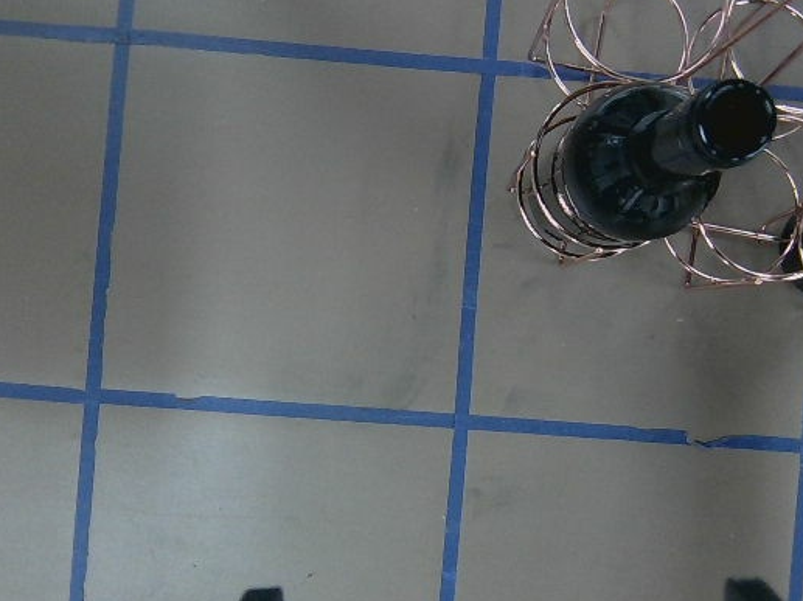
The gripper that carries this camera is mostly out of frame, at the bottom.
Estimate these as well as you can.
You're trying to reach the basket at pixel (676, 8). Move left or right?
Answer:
right
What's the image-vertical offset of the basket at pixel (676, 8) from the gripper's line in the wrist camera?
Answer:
up 237 millimetres
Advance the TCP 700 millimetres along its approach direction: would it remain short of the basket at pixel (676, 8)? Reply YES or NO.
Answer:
NO
